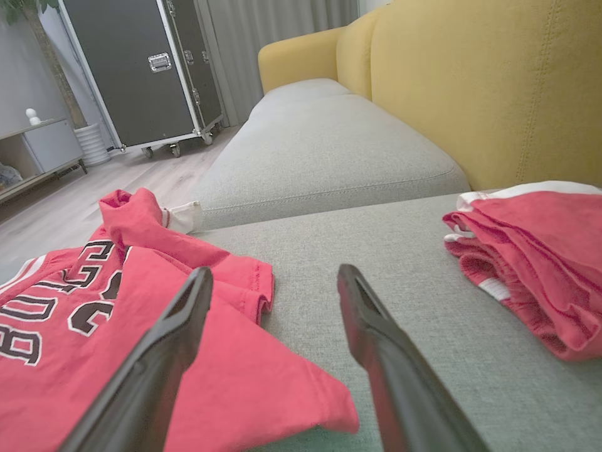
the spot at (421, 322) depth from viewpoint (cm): 22
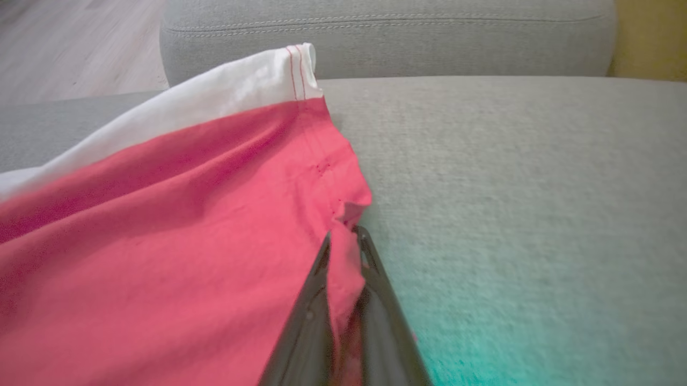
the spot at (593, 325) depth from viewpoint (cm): 10
